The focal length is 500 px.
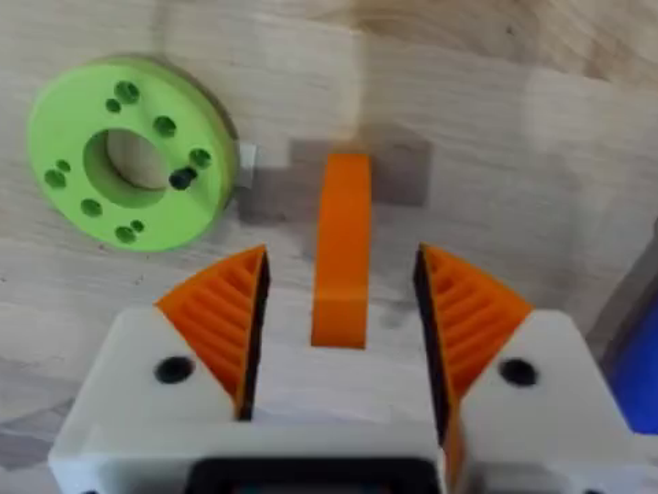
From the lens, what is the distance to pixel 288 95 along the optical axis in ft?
0.721

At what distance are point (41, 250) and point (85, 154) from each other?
83 mm

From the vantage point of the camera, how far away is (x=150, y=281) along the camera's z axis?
0.915 ft

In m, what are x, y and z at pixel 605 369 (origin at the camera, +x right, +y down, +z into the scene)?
(0.160, 0.071, 0.290)

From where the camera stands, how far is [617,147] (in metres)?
0.222

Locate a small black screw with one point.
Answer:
[181, 179]

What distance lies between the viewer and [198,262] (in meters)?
0.270

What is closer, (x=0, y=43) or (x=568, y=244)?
(x=0, y=43)

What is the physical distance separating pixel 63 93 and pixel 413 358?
0.731ft

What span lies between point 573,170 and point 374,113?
9.6 cm

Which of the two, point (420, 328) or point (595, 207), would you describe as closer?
point (595, 207)

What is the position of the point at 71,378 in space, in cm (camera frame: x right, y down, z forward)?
(-16.5, 8.4, 32.4)

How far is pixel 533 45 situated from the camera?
20.3 centimetres

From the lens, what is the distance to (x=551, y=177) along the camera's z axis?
0.760 ft

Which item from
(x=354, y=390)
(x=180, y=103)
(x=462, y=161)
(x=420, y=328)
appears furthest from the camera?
(x=354, y=390)

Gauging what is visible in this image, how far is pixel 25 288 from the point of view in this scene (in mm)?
287

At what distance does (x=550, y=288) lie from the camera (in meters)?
0.264

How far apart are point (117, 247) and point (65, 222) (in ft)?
0.093
